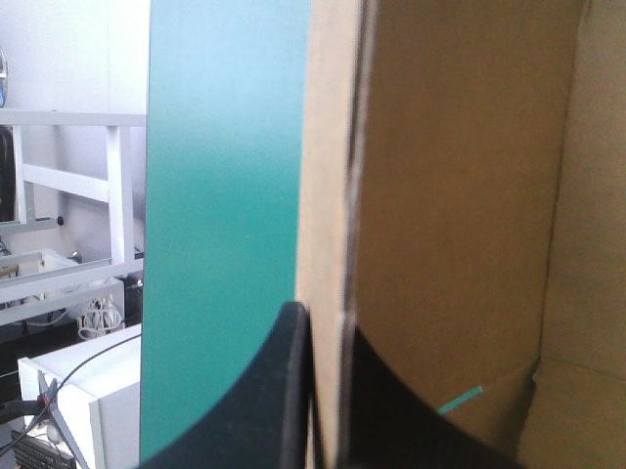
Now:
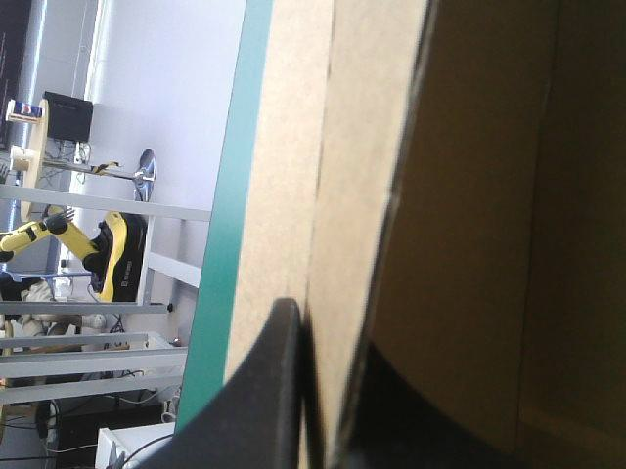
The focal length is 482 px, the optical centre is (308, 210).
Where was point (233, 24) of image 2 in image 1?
out of view
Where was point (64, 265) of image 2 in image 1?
out of view
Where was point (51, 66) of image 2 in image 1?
out of view
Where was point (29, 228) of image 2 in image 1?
out of view
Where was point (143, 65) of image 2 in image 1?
out of view
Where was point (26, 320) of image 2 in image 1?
out of view
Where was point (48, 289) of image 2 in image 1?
out of view
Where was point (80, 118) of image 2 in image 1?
out of view
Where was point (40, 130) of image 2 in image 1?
out of view
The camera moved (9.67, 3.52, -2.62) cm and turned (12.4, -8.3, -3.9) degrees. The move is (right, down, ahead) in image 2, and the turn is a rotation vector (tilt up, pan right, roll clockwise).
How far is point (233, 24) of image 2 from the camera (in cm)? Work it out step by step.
Same point in image 1: out of view, so can't triangulate
Estimated depth ≈ 179.8 cm
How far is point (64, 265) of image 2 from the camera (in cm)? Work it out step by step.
Same point in image 1: out of view, so can't triangulate
Estimated depth ≈ 268.6 cm
